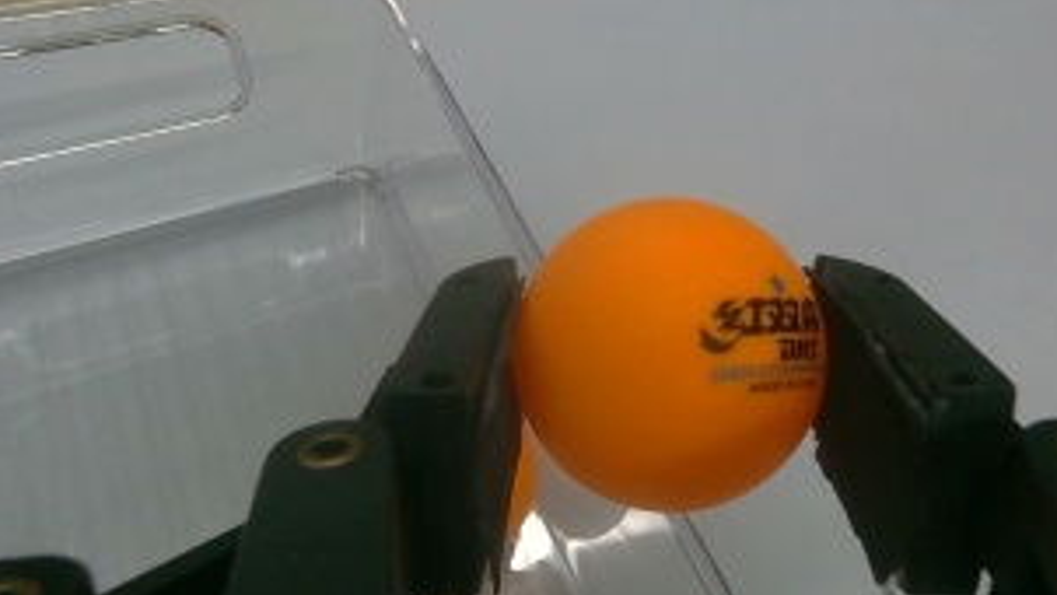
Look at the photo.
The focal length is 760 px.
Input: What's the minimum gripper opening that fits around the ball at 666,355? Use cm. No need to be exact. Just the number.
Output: 3
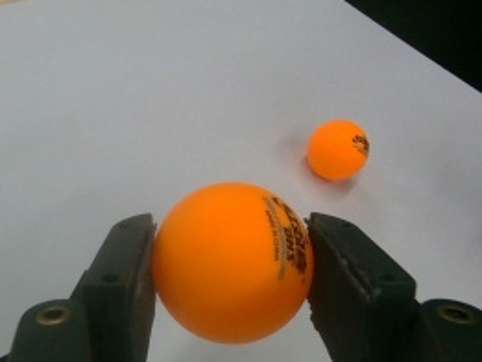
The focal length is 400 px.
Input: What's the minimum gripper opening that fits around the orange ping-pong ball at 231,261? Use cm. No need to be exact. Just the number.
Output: 3
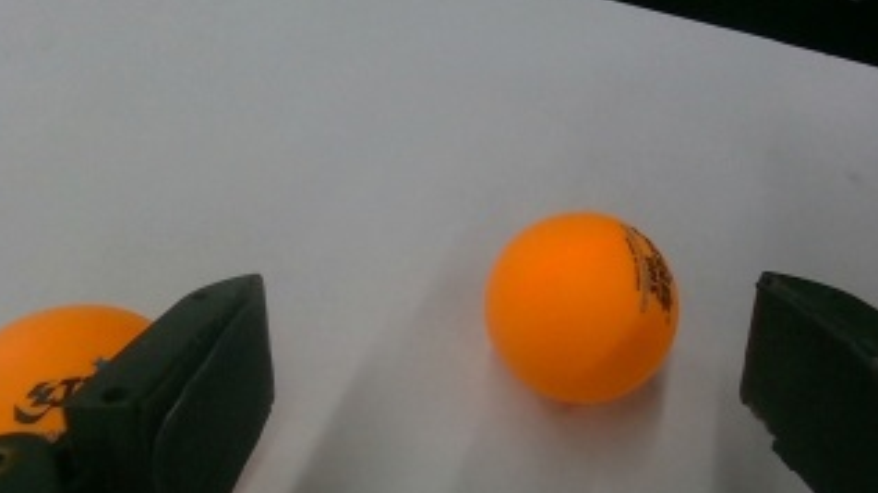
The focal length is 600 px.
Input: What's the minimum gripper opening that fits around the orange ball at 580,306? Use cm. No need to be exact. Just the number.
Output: 4
